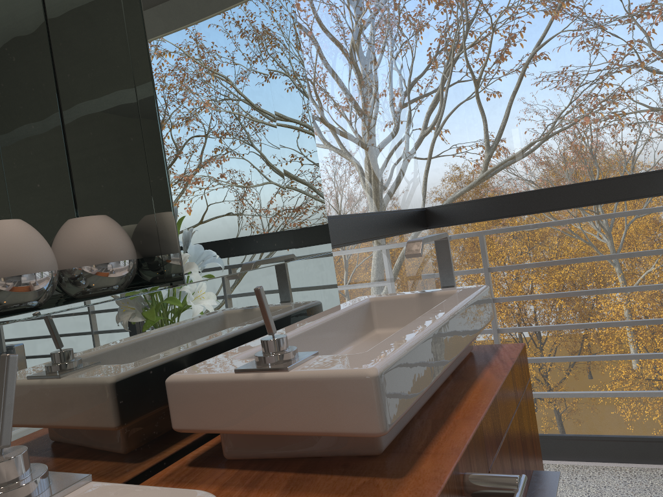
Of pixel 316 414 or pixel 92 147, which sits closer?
pixel 316 414

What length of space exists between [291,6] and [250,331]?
2.91 feet

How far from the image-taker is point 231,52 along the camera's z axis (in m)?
1.21

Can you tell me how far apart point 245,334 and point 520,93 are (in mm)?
3893

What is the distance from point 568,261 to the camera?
6115 mm

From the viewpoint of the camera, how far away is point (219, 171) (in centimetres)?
112

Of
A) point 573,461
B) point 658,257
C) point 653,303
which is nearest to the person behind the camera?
point 573,461

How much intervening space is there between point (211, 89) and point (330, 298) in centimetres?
63

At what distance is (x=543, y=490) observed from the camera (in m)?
1.14

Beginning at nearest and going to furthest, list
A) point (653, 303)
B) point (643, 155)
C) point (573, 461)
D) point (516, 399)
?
1. point (516, 399)
2. point (573, 461)
3. point (643, 155)
4. point (653, 303)

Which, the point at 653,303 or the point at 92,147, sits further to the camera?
the point at 653,303

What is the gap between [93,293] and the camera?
0.92 metres

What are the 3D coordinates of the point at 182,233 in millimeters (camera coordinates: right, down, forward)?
(-260, -17, 1002)

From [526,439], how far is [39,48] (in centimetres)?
124

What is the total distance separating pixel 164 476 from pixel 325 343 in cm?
44

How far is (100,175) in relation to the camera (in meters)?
1.06

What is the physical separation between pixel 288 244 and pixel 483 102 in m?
3.65

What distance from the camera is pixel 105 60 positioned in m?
1.03

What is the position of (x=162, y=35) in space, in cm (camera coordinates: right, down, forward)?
(-30, -37, 102)

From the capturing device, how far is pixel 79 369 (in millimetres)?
803

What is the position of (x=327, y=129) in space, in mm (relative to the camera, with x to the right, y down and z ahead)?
(-28, -746, 3765)

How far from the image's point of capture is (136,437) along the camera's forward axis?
88cm
